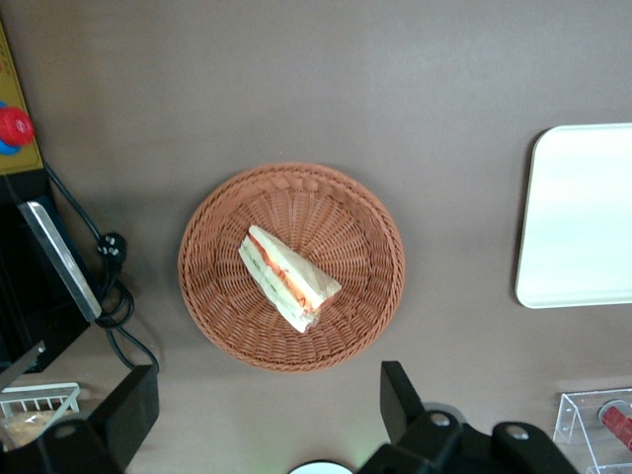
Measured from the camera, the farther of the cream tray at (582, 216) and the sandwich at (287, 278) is the cream tray.
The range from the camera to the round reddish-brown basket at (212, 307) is 530mm.
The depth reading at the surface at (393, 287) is 502mm.
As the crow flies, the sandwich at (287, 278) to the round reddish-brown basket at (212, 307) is 142mm.
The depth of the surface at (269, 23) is 457mm.
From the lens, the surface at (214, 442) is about 641mm away.
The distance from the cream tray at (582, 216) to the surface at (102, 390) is 771mm.
